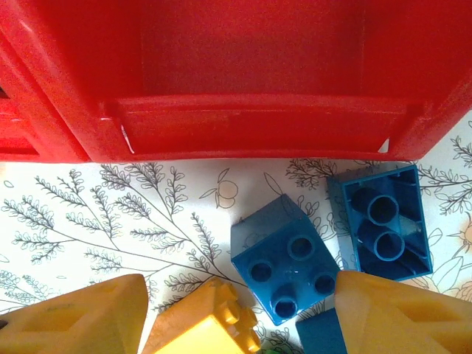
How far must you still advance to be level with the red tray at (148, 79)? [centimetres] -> 6.2 centimetres
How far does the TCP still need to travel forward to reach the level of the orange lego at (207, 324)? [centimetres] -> 0.8 centimetres
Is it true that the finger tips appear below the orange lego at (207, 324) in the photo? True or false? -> false
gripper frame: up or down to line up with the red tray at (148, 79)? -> up
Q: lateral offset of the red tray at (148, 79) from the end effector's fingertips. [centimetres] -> 4.0 centimetres left
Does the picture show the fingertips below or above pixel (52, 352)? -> above
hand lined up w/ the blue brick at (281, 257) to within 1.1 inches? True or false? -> true
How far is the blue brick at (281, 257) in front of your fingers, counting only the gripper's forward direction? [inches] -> 0.4 inches
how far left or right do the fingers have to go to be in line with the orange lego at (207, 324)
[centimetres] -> 1.3 centimetres left
